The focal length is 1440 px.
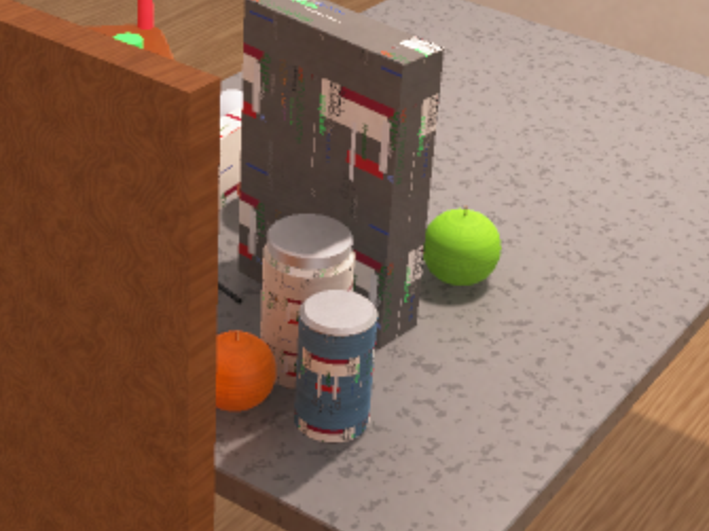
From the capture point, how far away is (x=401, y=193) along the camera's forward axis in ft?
4.28

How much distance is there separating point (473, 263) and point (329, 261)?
0.783ft

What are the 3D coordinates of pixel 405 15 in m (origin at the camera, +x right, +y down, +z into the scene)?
(0.074, -0.364, 2.091)

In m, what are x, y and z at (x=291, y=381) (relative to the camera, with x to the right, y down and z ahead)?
(-0.057, 0.105, 1.313)

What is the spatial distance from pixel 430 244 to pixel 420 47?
0.26 metres

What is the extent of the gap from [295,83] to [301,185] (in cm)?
10.2

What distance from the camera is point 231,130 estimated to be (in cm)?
156.0

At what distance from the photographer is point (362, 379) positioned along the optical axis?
1.23 metres

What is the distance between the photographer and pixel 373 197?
1.31 meters

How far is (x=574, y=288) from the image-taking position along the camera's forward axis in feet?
4.91

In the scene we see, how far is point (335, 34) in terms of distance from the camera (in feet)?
4.16

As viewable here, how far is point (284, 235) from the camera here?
1.27 metres

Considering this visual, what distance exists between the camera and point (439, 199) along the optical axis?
1.64 metres

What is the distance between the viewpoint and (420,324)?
142.4 centimetres

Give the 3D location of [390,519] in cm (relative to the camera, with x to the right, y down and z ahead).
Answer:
(3.0, 20.7, 118.6)
